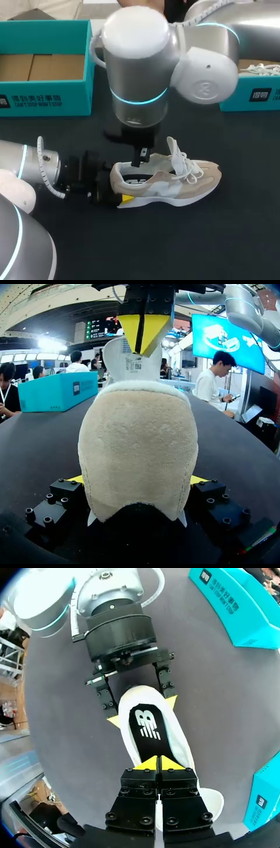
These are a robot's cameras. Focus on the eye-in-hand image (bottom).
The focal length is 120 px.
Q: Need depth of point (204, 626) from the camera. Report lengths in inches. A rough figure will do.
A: 9 in
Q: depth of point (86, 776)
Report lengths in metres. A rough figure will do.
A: 0.25 m
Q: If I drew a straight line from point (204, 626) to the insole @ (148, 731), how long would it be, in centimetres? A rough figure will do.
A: 30 cm
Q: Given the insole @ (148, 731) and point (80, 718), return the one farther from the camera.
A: point (80, 718)
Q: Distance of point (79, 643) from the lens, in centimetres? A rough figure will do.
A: 25 cm
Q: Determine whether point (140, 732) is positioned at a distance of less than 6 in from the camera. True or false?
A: false
